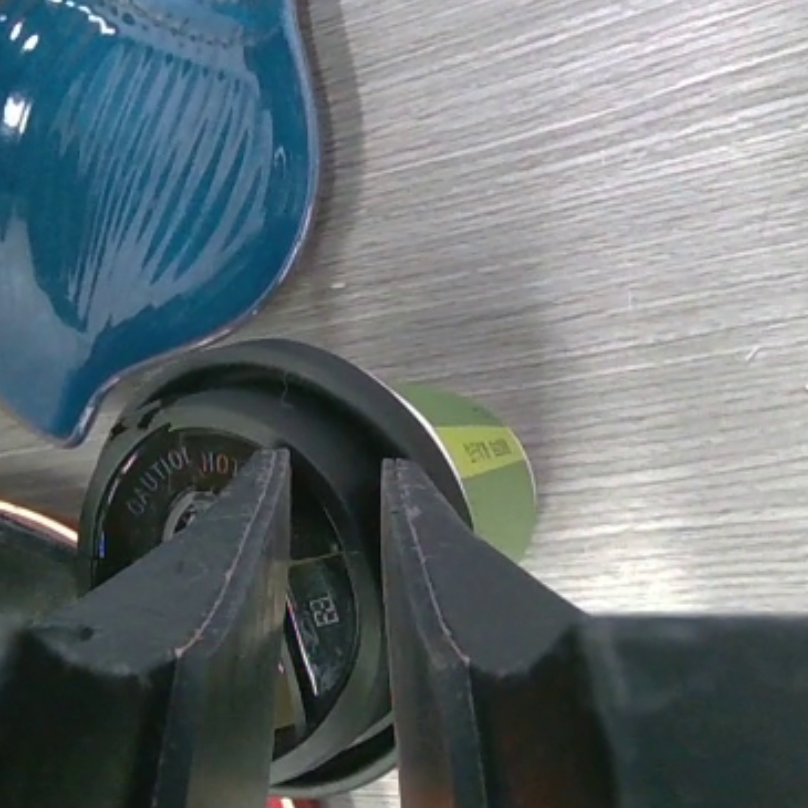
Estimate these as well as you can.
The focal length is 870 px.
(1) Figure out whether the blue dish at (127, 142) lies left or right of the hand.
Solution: Left.
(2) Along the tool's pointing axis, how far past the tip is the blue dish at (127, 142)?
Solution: Approximately 0.174 meters.
